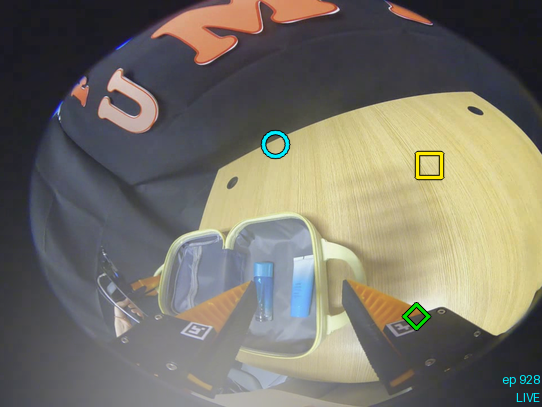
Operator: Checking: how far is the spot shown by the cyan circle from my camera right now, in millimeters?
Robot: 597 mm
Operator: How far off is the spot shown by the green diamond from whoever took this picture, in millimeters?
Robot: 54 mm
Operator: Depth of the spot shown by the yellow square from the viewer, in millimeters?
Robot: 257 mm
